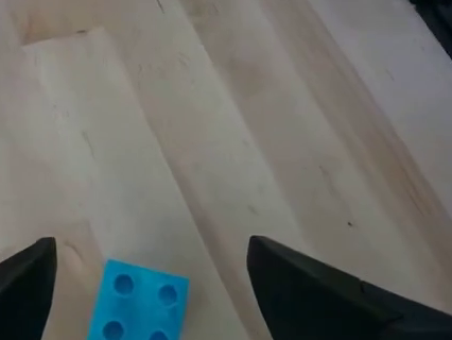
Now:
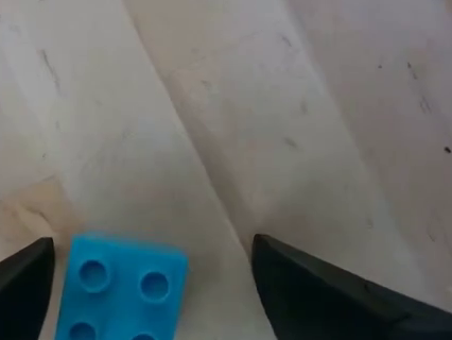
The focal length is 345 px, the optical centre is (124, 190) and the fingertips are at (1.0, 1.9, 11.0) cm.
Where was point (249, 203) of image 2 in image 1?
[227, 250]
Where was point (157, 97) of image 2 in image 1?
[163, 172]
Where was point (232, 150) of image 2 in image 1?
[215, 211]
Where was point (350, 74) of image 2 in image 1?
[287, 169]
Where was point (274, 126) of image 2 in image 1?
[242, 198]
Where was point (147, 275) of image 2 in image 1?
[163, 287]
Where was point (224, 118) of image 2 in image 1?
[209, 189]
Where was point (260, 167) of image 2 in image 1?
[234, 225]
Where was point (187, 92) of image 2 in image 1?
[184, 171]
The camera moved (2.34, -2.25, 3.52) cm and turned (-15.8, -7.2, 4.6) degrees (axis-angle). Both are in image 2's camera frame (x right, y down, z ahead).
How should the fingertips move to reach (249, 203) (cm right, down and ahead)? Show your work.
In image 1: (227, 250)
Lens distortion: small
Without the rotation = (227, 250) rotated by (15.8, 7.2, -4.6) degrees = (277, 144)
Shift in y = 144 - 203 = -59 px
Pixels from centre = 144 - 190 = -46 px
Depth = (focal length * move down - pixels from centre * move ahead) / shift = (345 * (-2.25) - (-46) * 3.52) / (-59) = (-776.25 - (-161.92)) / (-59) = -614.33 / (-59) = 10.4 cm
Right of the camera = (x - centre x) * depth / focal length = (249 - 124) * 10.4 / 345 = 3.8 cm
Down from the camera = (y - centre y) * depth / focal length = (203 - 190) * 10.4 / 345 = 0.4 cm
From the fingertips = (right, down, depth) - fingertips = (3.8, 0.4, 10.4) - (1.0, 1.9, 11.0) = (2.8, -1.5, -0.6) cm
Between the fingers? maybe
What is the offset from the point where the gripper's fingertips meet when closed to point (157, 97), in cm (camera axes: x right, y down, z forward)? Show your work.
In image 1: (163, 172)
Lens distortion: small
Without the rotation = (163, 172) rotated by (15.8, 7.2, -4.6) degrees = (206, 66)
Shift in x = 206 - 157 = 49 px
Pixels from centre = 206 - 124 = 82 px
Depth = (focal length * move right - pixels from centre * move ahead) / shift = (345 * 2.34 - 82 * 3.52) / 49 = (807.3 - 288.64) / 49 = 518.66 / 49 = 10.6 cm
Right of the camera = (x - centre x) * depth / focal length = (157 - 124) * 10.6 / 345 = 1.0 cm
Down from the camera = (y - centre y) * depth / focal length = (97 - 190) * 10.6 / 345 = -2.9 cm
From the fingertips = (right, down, depth) - fingertips = (1.0, -2.9, 10.6) - (1.0, 1.9, 11.0) = (0.0, -4.8, -0.4) cm
Between the fingers? no
